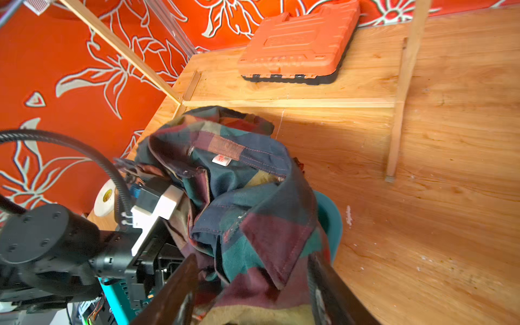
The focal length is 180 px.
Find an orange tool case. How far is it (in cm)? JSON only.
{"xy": [296, 48], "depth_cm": 42.1}
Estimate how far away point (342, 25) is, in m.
0.39
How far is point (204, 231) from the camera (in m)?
0.19
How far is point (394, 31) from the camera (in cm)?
39.4
